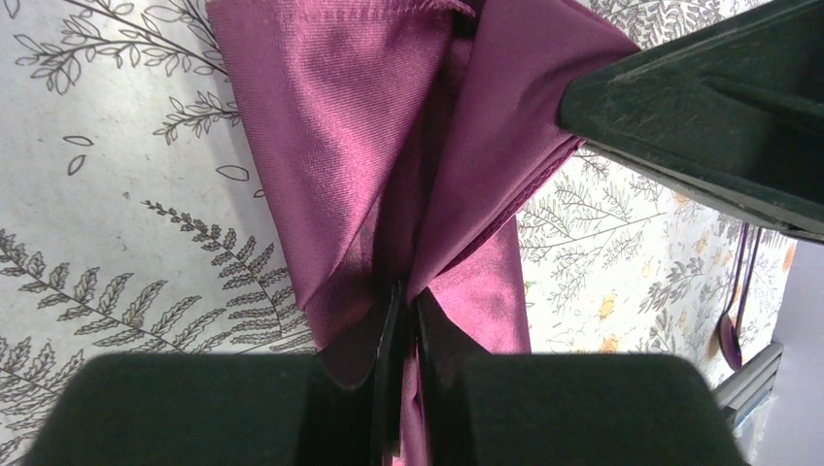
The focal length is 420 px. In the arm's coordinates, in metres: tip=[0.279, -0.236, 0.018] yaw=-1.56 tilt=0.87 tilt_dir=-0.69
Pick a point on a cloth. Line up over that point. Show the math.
Cloth: pixel (398, 92)
Spot straight below the gripper: (407, 290)
Offset right in the picture ≈ -0.002 m
Offset up in the picture ≈ 0.066 m
Picture right, in the arm's axes = (cos(yaw), sin(yaw)) = (cos(-1.56), sin(-1.56)) = (0.011, -1.000)
Picture up, in the arm's axes = (-sin(yaw), cos(yaw)) = (1.000, 0.011)
Move = offset right × picture right + offset up × picture up = -0.002 × (0.011, -1.000) + 0.066 × (1.000, 0.011) = (0.066, 0.003) m
Target = tip + move = (0.279, -0.236) + (0.066, 0.003) = (0.345, -0.233) m
Distance to move = √(0.066² + 0.003²) = 0.066 m
Lined up to begin with (within 0.02 m)? 0.066 ≥ 0.02, so no
